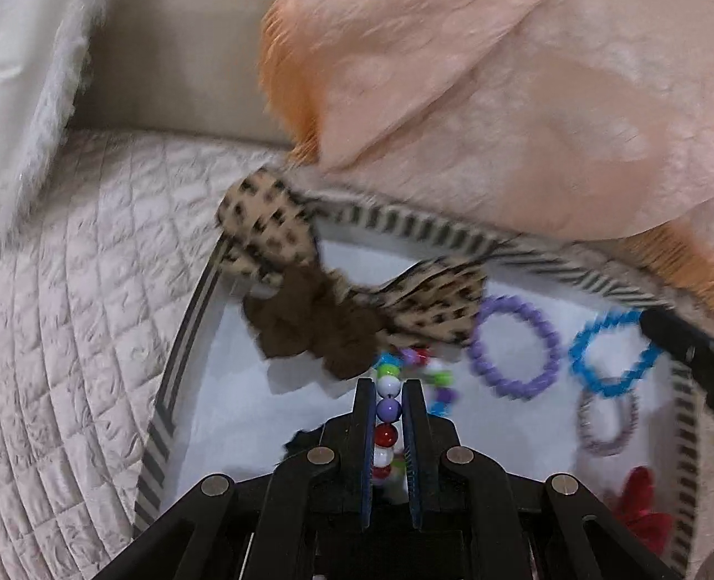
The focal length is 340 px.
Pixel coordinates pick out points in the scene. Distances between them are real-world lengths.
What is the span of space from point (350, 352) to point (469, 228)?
0.320 ft

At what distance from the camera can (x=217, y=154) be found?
0.881 feet

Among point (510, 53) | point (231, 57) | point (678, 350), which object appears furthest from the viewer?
point (231, 57)

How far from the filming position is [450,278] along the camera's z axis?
16.1cm

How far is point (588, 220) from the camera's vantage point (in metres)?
0.204

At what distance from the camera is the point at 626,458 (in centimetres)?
15.8

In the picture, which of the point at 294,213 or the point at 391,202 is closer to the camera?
the point at 294,213

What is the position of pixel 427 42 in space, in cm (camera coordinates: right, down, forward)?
(3.6, -13.9, 15.2)

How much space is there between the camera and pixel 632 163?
16.1 centimetres

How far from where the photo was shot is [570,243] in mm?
245

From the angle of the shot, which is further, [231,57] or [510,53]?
[231,57]

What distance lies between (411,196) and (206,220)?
145 millimetres

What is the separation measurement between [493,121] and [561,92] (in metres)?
0.052

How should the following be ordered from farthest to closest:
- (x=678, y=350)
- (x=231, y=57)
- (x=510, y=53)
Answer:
(x=231, y=57) → (x=510, y=53) → (x=678, y=350)

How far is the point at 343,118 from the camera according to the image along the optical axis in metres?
0.213

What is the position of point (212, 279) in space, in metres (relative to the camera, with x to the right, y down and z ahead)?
(-0.072, -0.006, 0.160)

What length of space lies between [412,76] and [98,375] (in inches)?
10.00

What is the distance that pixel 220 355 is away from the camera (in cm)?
16.6

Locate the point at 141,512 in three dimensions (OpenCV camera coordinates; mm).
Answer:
(-91, 88, 97)

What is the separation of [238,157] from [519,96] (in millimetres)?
224

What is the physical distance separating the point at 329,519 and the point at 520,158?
0.747 feet

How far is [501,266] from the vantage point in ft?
0.656
